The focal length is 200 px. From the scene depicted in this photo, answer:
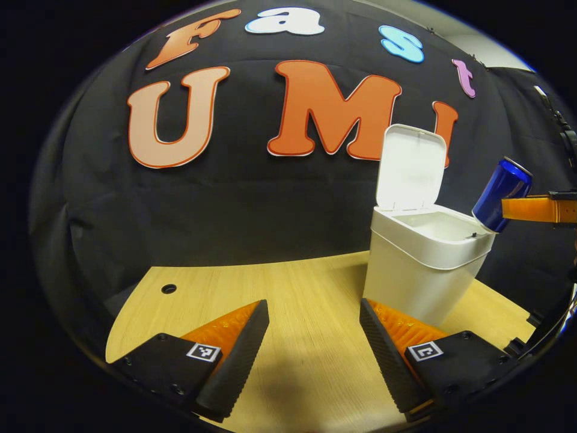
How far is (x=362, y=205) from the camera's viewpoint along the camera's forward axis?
1.836ft

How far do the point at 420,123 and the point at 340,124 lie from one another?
0.304 metres

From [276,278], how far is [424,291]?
0.399 meters

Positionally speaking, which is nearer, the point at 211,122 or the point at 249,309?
the point at 249,309

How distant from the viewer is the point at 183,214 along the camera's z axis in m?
0.484

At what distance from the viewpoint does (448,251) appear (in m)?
0.175

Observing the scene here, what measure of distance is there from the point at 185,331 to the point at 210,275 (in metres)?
0.241

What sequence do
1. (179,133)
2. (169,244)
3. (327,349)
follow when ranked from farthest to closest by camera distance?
(169,244), (179,133), (327,349)

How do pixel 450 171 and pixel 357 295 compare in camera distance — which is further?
pixel 450 171

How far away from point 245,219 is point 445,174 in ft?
2.493

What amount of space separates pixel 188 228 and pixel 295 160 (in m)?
0.364

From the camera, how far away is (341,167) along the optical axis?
0.497 m

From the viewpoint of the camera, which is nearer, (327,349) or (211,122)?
(327,349)

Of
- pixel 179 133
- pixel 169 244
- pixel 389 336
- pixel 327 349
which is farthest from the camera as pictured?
pixel 169 244

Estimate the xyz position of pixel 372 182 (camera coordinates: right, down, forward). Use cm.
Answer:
(24.9, -11.8, 53.2)

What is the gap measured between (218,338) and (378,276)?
0.327 m

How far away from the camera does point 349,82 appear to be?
379mm

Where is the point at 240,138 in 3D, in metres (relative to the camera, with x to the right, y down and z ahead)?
(-0.120, -0.211, 0.422)

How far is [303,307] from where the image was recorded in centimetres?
40.9

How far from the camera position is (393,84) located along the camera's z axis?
38.4cm

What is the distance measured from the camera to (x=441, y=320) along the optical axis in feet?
0.899

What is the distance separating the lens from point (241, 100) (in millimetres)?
375

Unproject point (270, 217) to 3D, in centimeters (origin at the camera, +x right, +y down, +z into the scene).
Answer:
(-5.0, 0.3, 53.5)
